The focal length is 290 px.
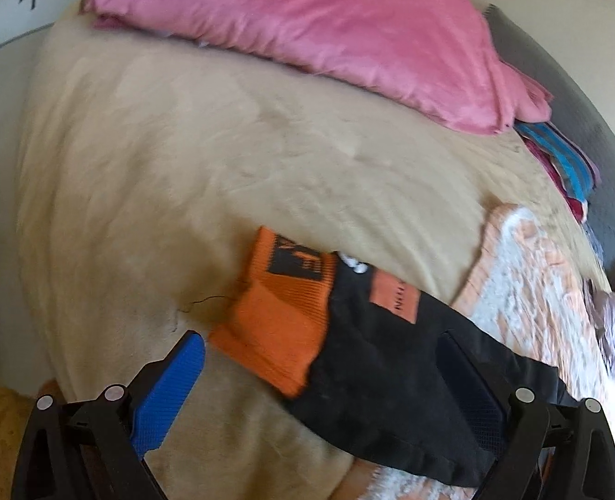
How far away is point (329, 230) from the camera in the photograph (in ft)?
0.672

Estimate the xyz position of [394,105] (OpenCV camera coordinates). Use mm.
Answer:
(140, -236, 408)

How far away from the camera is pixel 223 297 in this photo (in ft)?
0.482

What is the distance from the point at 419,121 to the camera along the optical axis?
422 mm

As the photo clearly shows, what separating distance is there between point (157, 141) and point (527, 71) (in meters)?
2.158

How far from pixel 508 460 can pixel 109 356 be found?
156 mm

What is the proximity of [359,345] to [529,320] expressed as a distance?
270 mm

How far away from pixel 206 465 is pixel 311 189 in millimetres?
198

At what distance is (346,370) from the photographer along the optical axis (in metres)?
0.139

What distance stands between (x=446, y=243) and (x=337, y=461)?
0.222 m

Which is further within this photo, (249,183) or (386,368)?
(249,183)

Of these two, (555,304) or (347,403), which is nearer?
(347,403)

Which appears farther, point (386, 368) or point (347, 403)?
point (386, 368)

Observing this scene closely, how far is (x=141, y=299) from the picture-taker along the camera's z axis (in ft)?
0.418

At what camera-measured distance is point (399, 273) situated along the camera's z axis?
0.211m

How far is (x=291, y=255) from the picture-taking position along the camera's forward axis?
16.4 centimetres

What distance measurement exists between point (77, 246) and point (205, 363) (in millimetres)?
98

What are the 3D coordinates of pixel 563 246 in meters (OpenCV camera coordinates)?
(0.734, -0.015, 0.575)

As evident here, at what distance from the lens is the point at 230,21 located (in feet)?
0.743

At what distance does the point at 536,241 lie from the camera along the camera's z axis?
0.379m

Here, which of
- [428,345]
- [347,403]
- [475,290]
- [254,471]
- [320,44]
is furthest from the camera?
[320,44]

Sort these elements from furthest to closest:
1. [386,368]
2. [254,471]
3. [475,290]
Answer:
[475,290] → [386,368] → [254,471]

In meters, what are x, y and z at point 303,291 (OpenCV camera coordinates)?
(-0.002, 0.022, 0.152)
